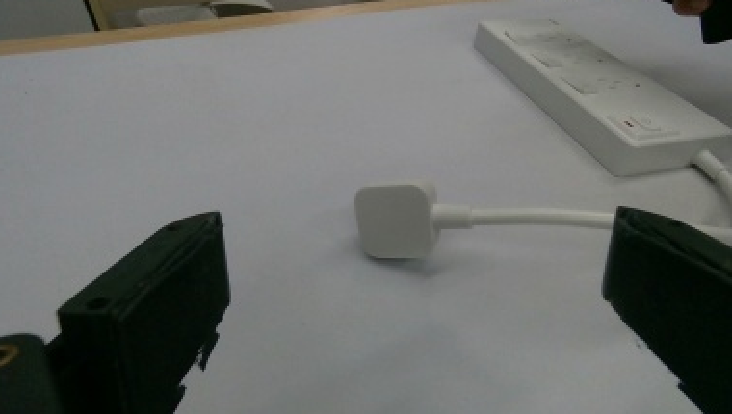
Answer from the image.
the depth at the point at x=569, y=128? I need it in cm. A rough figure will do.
The point at x=569, y=128 sits about 30cm away.
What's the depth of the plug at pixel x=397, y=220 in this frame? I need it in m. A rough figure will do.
Maybe 0.19m.
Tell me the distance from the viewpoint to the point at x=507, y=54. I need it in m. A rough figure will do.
Its depth is about 0.36m.
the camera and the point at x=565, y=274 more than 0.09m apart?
Yes
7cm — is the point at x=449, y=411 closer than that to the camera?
No
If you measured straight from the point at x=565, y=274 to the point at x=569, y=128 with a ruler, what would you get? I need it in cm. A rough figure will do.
Just about 14cm.
